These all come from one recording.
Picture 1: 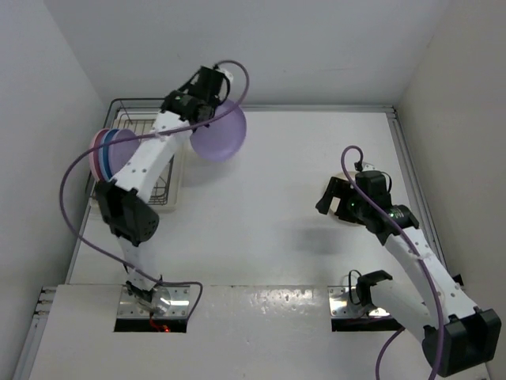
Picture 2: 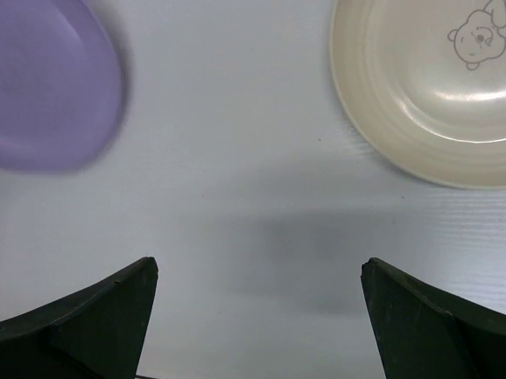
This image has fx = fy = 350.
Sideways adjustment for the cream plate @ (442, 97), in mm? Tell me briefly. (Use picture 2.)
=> 125 millimeters right or so.
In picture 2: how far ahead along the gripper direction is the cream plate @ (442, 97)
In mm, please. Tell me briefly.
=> Roughly 129 millimeters.
